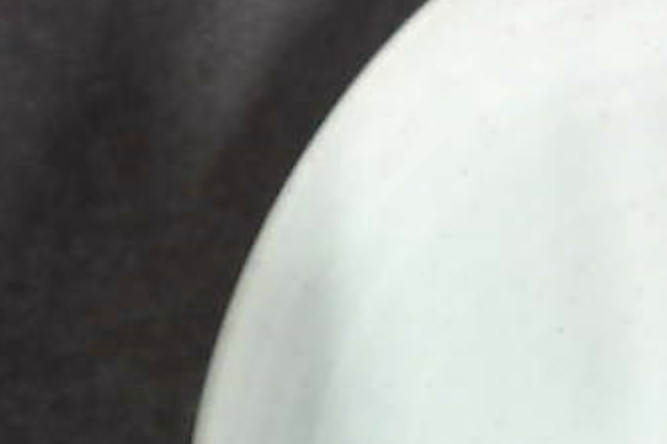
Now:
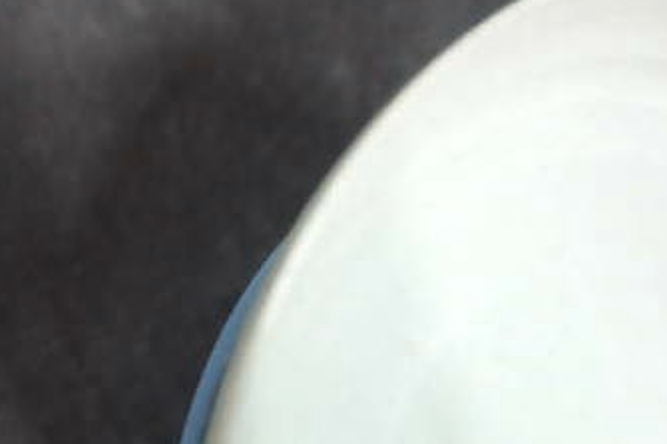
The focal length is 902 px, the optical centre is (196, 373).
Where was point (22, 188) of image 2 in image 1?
out of view
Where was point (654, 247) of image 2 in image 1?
out of view
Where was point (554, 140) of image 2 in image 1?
out of view
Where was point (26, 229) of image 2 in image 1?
out of view
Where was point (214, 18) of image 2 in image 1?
out of view
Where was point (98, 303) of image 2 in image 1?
out of view
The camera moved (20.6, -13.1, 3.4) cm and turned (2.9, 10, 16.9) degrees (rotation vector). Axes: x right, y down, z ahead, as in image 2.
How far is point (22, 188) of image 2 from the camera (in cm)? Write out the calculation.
In image 1: out of view, so can't triangulate
Estimated depth ≈ 19.0 cm
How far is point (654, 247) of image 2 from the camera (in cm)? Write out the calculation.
In image 1: out of view, so can't triangulate
Estimated depth ≈ 16.3 cm
